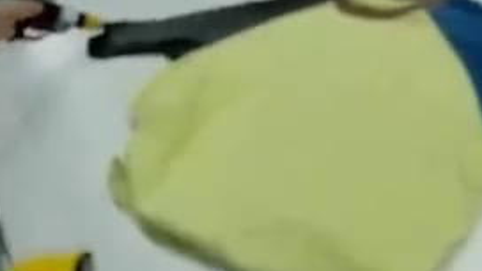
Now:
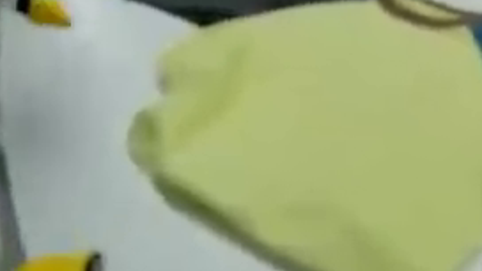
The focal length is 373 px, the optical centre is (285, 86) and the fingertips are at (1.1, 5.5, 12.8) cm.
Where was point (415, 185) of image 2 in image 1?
[386, 183]
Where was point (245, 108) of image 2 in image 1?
[213, 136]
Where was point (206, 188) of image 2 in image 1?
[183, 221]
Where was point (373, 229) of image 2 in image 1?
[347, 236]
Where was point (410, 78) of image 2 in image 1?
[372, 75]
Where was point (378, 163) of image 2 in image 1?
[346, 168]
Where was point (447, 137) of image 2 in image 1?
[415, 128]
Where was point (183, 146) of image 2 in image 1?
[158, 183]
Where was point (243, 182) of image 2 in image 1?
[218, 210]
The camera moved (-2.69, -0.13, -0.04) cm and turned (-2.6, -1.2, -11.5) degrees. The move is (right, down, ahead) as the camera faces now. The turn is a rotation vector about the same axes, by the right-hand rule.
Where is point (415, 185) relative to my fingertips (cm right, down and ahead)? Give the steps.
Same point in image 1: (386, 183)
Lens distortion: too large to triangulate
Estimated depth: about 21.4 cm
Right of the camera: about 8.0 cm
Down from the camera: about 6.1 cm
Offset = (right, down, depth) - fingertips = (8.0, 6.1, 21.4) - (1.1, 5.5, 12.8) = (6.9, 0.6, 8.6) cm
Between the fingers? no
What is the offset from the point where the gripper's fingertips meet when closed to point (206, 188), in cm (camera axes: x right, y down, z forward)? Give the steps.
Same point in image 1: (183, 221)
Lens distortion: too large to triangulate
Estimated depth: about 22.9 cm
Right of the camera: about -5.1 cm
Down from the camera: about 6.6 cm
Offset = (right, down, depth) - fingertips = (-5.1, 6.6, 22.9) - (1.1, 5.5, 12.8) = (-6.2, 1.1, 10.1) cm
Between the fingers? no
